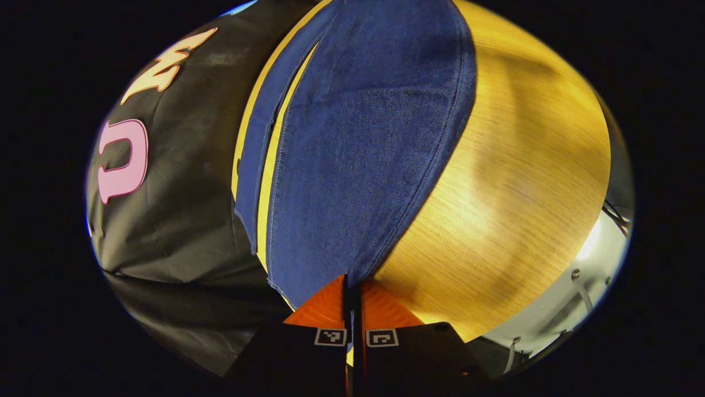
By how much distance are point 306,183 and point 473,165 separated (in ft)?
0.506

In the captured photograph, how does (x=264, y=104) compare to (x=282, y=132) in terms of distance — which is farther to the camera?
(x=264, y=104)

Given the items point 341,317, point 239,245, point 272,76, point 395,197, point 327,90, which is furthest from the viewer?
point 239,245

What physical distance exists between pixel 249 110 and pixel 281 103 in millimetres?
356

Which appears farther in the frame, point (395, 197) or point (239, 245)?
point (239, 245)

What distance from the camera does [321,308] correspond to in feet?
0.298

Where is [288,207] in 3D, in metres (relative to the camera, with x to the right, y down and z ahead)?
(-0.079, 0.013, 0.218)

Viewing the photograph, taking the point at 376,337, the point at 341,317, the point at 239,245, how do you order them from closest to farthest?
the point at 376,337 → the point at 341,317 → the point at 239,245

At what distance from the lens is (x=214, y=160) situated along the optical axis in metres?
0.562

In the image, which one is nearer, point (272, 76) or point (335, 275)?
point (335, 275)

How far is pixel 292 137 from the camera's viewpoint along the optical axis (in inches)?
8.21

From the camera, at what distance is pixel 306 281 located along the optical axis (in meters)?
0.202

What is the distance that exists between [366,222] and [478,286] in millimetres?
92

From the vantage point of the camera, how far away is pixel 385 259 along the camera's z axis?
0.404 feet

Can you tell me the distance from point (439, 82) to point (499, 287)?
0.461 ft

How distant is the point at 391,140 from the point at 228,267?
956 mm

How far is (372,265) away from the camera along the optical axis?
13.0cm

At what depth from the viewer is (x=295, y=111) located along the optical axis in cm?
20.4

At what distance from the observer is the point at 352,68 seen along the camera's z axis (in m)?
0.132

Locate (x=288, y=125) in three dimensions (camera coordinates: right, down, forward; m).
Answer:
(-0.084, -0.110, 0.214)

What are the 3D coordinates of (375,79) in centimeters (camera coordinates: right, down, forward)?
(1.7, -10.7, 11.6)

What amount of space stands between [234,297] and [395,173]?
2.776 ft

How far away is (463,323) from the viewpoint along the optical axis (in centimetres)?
7.8
